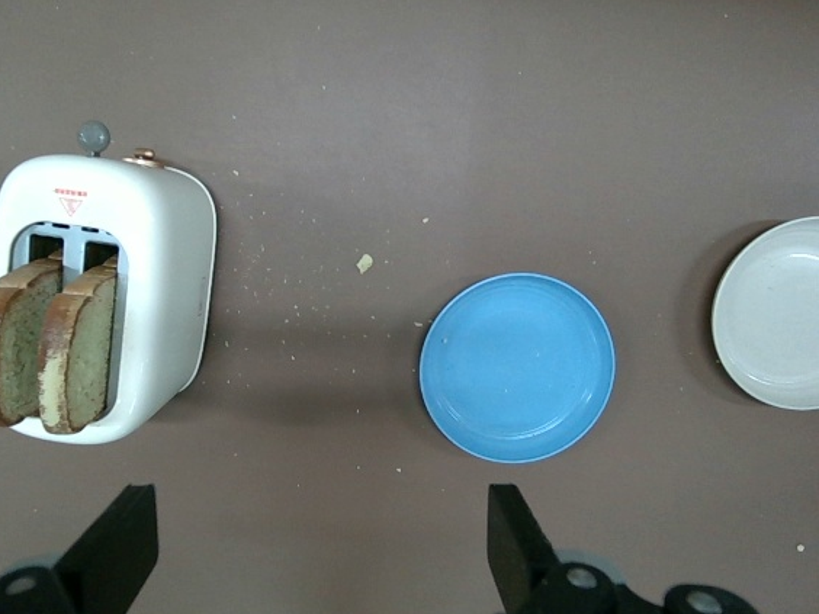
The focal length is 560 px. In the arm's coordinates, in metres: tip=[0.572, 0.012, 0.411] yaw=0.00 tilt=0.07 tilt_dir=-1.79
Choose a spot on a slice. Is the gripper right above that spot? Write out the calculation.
Slice: pixel (7, 309)
Spot straight below the gripper: (355, 281)
Error right in the picture ~ -0.218 m
Error up in the picture ~ 0.020 m (measured parallel to the ground, though from here the point appears below the landing spot)
Picture right, in the arm's axes = (cos(yaw), sin(yaw)) = (cos(0.00), sin(0.00)) = (1.000, 0.000)
Picture up, in the arm's axes = (-sin(yaw), cos(yaw)) = (0.000, 1.000)
Move = error right * picture right + error up * picture up = -0.218 * (1.000, 0.000) + 0.020 * (0.000, 1.000) = (-0.218, 0.020) m
New position = tip + move = (0.572, 0.012) + (-0.218, 0.020) = (0.354, 0.032) m
Distance to move = sqrt((-0.218)**2 + 0.020**2) = 0.219 m
Lined up (within 0.02 m)? 0.219 >= 0.02, so no
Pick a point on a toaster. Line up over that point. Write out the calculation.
Toaster: pixel (140, 211)
Spot straight below the gripper: (355, 281)
Error right in the picture ~ -0.153 m
Error up in the picture ~ 0.080 m
Picture right, in the arm's axes = (cos(yaw), sin(yaw)) = (cos(0.00), sin(0.00)) = (1.000, 0.000)
Picture up, in the arm's axes = (-sin(yaw), cos(yaw)) = (0.000, 1.000)
Move = error right * picture right + error up * picture up = -0.153 * (1.000, 0.000) + 0.080 * (0.000, 1.000) = (-0.153, 0.080) m
New position = tip + move = (0.572, 0.012) + (-0.153, 0.080) = (0.419, 0.092) m
Distance to move = sqrt((-0.153)**2 + 0.080**2) = 0.173 m
Already lined up (within 0.02 m)? 0.173 >= 0.02, so no
